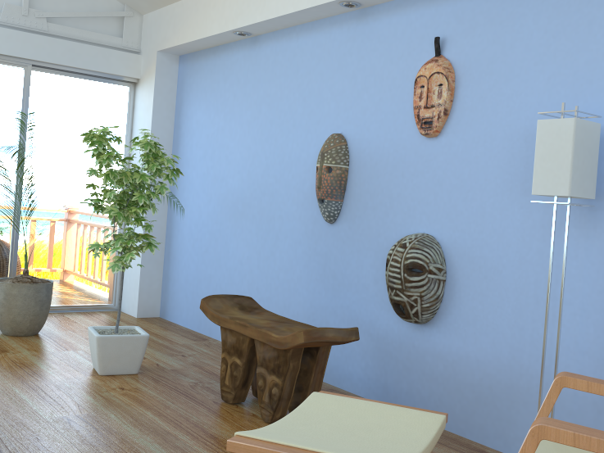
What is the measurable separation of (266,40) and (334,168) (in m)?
1.32

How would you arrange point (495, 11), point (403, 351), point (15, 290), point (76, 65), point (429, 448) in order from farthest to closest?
point (76, 65), point (15, 290), point (403, 351), point (495, 11), point (429, 448)

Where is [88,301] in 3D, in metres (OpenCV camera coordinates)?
(-1.80, 0.64, 6.27)

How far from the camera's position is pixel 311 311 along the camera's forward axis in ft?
14.6

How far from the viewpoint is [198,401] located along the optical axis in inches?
147

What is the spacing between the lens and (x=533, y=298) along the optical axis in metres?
3.13

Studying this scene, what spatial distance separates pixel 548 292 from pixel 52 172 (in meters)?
4.44

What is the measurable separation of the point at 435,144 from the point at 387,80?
0.55 meters

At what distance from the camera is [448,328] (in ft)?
11.6

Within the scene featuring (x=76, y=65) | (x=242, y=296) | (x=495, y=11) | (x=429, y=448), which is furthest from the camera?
(x=76, y=65)

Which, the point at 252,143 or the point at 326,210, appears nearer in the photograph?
the point at 326,210

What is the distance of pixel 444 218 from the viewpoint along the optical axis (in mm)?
3580

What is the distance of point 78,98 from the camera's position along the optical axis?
240 inches

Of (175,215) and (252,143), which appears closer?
(252,143)

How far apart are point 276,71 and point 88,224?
2.34 meters

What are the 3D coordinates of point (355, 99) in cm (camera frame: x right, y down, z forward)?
(31, -74, 419)

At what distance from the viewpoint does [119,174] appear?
4124mm

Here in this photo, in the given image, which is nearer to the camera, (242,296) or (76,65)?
(242,296)

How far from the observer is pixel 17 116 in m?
5.79

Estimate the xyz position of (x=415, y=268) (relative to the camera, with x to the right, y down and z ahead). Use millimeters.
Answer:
(556, 204, 3527)

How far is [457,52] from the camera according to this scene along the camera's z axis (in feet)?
11.7

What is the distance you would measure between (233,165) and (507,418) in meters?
2.83

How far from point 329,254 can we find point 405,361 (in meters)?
0.86
